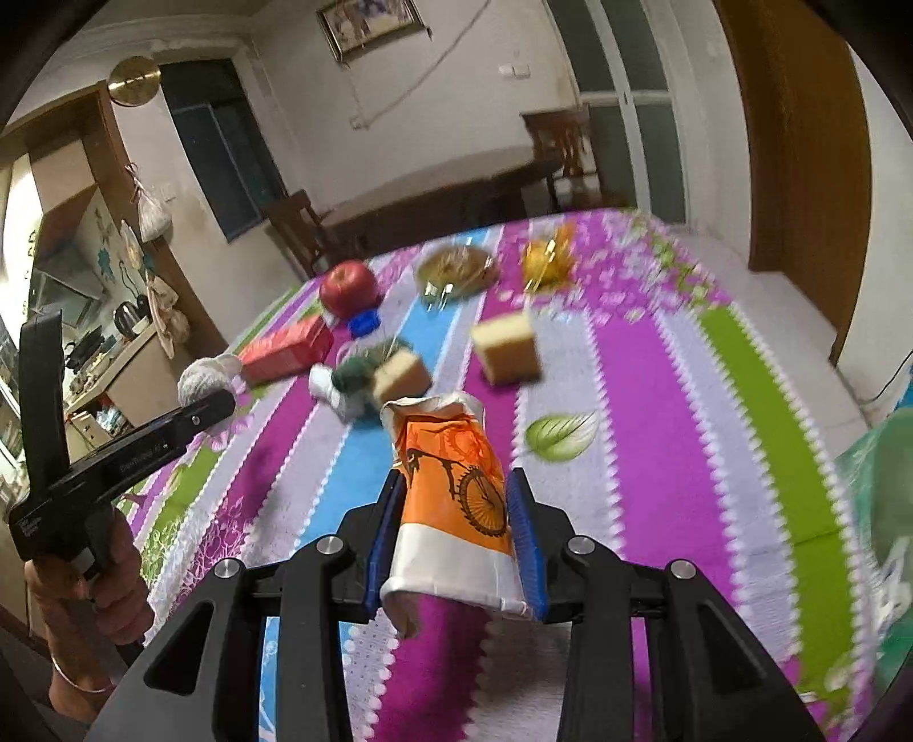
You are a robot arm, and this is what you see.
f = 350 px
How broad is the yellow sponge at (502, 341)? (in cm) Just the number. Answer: 4.1
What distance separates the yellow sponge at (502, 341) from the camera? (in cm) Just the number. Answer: 23.3
